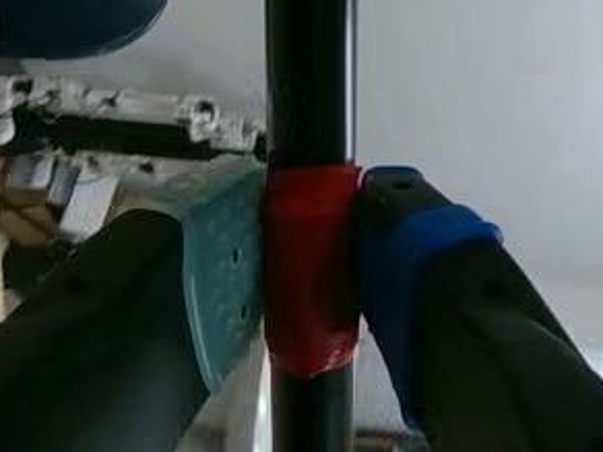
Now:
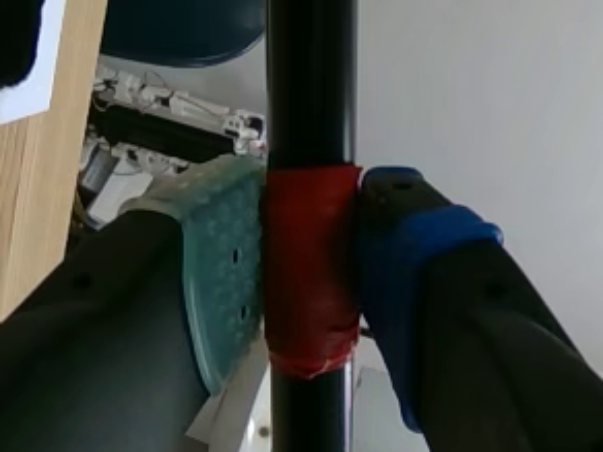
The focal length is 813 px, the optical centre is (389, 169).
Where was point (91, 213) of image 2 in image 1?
[63, 227]
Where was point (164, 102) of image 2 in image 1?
[110, 102]
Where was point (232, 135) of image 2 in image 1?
[185, 123]
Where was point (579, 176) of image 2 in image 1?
[532, 98]
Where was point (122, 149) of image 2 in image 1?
[82, 157]
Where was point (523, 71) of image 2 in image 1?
[456, 4]
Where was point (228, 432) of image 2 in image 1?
[241, 411]
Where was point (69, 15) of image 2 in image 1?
out of view
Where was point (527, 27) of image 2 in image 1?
out of view
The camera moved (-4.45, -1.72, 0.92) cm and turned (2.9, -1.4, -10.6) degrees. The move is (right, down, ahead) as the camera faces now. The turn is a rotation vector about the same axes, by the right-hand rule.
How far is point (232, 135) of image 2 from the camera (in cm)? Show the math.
Match in image 1: (185, 123)
Lens distortion: small
Corrected for the turn = (185, 123) rotated by (-2.9, 1.4, 10.6) degrees = (214, 130)
Parallax in x = 214 − 232 = -18 px
Pixels from centre = 214 − 389 = -175 px
Depth = (focal length × move right − pixels from centre × move ahead) ÷ parallax = (813 × (-4.45) − (-175) × 0.92) ÷ (-18) = (-3617.85 − (-161)) ÷ (-18) = -3456.85 ÷ (-18) = 192.0 cm
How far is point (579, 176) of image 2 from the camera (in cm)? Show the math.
Match in image 1: (532, 98)
Lens distortion: small
Corrected for the turn = (532, 98) rotated by (-2.9, 1.4, 10.6) degrees = (559, 168)
Parallax in x = 559 − 579 = -20 px
Pixels from centre = 559 − 389 = 170 px
Depth = (focal length × move right − pixels from centre × move ahead) ÷ parallax = (813 × (-4.45) − 170 × 0.92) ÷ (-20) = (-3617.85 − 156.4) ÷ (-20) = -3774.25 ÷ (-20) = 188.7 cm
